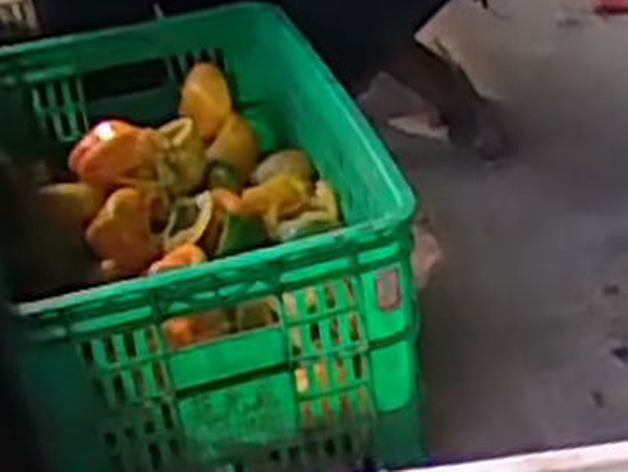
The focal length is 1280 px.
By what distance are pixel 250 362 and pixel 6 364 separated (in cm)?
20.0

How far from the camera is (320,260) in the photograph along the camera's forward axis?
40.72 inches

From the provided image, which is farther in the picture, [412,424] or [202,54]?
[202,54]

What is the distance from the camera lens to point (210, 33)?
1.300m

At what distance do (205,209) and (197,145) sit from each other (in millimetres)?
96

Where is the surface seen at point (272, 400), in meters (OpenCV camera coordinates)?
(-0.035, 0.142, 1.108)

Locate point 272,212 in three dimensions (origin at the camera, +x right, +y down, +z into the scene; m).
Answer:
(-0.041, -0.023, 1.308)

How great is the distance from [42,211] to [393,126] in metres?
0.664

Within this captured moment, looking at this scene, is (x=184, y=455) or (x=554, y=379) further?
(x=554, y=379)

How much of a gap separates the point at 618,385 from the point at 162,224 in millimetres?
499

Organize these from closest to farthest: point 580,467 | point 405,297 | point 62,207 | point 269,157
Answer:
1. point 580,467
2. point 405,297
3. point 62,207
4. point 269,157

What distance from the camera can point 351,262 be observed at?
1.039m

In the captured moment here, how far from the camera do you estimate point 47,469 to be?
1071mm

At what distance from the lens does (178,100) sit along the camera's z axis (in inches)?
52.88

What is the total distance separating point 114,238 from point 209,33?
22.6 centimetres

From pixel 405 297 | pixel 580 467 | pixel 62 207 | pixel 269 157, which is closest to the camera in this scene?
pixel 580 467

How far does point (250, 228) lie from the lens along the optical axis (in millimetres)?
1300

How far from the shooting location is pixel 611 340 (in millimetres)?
1364

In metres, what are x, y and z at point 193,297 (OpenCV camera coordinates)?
(-0.094, 0.048, 1.014)

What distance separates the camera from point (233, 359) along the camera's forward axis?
1.076 metres

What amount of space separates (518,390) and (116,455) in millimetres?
451

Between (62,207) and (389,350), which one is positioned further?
(62,207)

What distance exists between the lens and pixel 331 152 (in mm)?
1363
